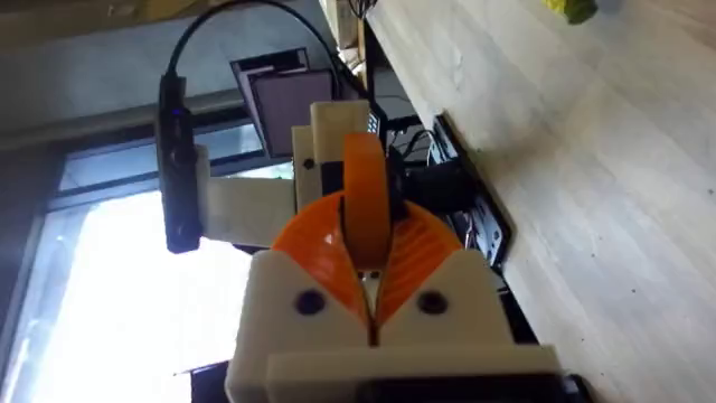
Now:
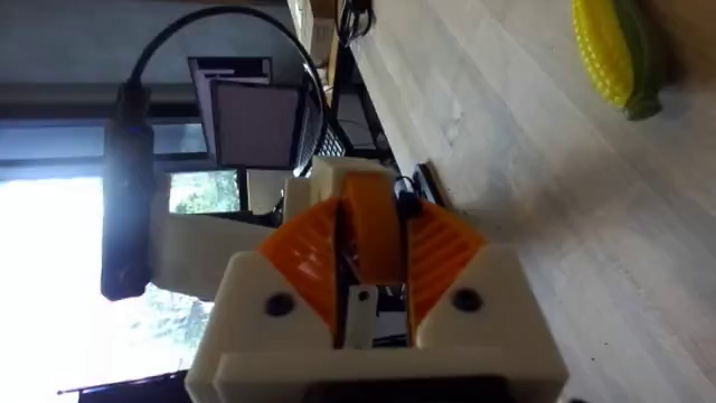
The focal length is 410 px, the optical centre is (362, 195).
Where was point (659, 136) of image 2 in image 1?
[608, 34]
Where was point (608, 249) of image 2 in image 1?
[586, 150]
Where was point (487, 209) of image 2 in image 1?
[493, 142]
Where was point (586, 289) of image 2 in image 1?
[576, 192]
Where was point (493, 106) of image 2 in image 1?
[484, 44]
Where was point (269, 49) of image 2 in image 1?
[302, 40]
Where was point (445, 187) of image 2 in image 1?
[461, 131]
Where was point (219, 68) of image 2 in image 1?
[260, 67]
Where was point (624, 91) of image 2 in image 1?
[560, 0]
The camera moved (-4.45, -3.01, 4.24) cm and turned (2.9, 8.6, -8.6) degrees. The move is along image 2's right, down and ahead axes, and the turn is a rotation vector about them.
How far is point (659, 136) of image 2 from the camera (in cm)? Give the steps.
Same point in image 1: (608, 34)
Lens distortion: small
Without the rotation = (608, 34) rotated by (-2.9, -8.6, 8.6) degrees = (545, 99)
Shift in x = 545 - 659 = -114 px
Pixels from centre = 545 - 362 = 183 px
Depth = (focal length * move right - pixels from centre * move ahead) / shift = (410 * (-4.45) - 183 * 4.24) / (-114) = (-1824.5 - 775.92) / (-114) = -2600.42 / (-114) = 22.8 cm
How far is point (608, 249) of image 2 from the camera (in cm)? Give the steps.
Same point in image 1: (586, 150)
Lens distortion: small
Without the rotation = (586, 150) rotated by (-2.9, -8.6, 8.6) degrees = (514, 200)
Shift in x = 514 - 608 = -94 px
Pixels from centre = 514 - 362 = 152 px
Depth = (focal length * move right - pixels from centre * move ahead) / shift = (410 * (-4.45) - 152 * 4.24) / (-94) = (-1824.5 - 644.48) / (-94) = -2468.98 / (-94) = 26.3 cm
